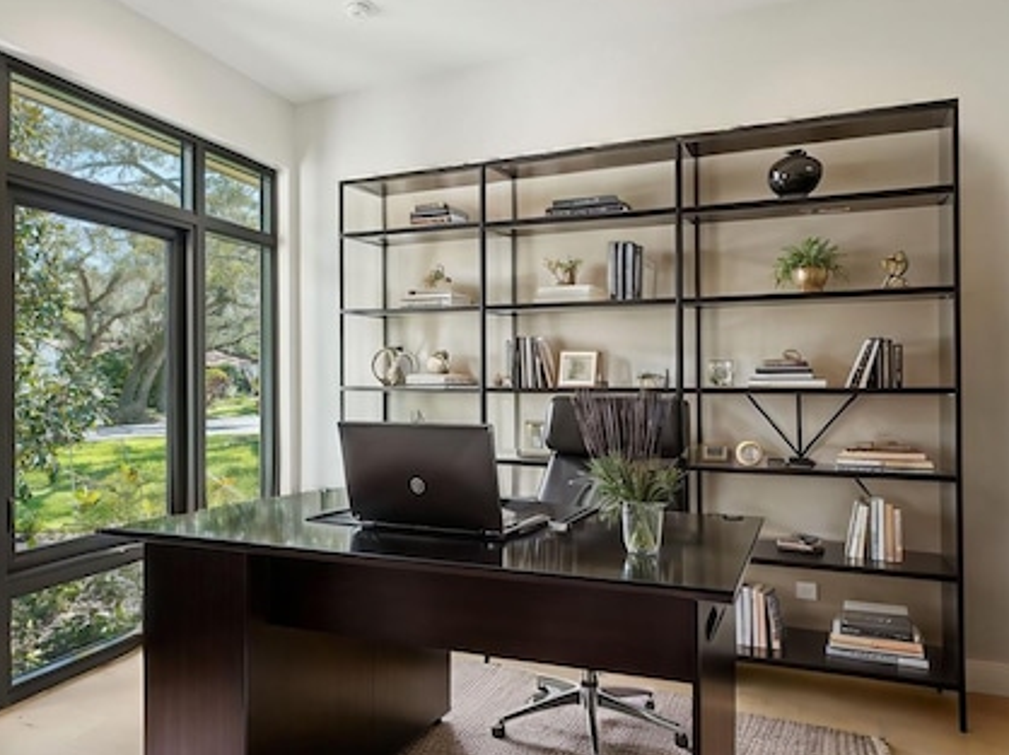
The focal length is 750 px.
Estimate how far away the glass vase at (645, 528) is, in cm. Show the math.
Edge pixels: (643, 501), (643, 556)
Physical size ~ 12.7 cm
Size in the image = 556 - 501 = 55 px
Depth = focal length * physical size / size in the image = 750 * 12.7 / 55 = 173.2 cm
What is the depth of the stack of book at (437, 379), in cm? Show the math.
Edge pixels: (405, 380), (477, 382)
Physical size ~ 36.3 cm
Size in the image = sqrt((477 - 405)**2 + (382 - 380)**2) = 72 px
Depth = focal length * physical size / size in the image = 750 * 36.3 / 72 = 378.1 cm
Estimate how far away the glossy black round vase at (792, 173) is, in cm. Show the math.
Edge pixels: (767, 173), (823, 173)
Physical size ~ 22.6 cm
Size in the image = 823 - 767 = 56 px
Depth = focal length * physical size / size in the image = 750 * 22.6 / 56 = 302.7 cm
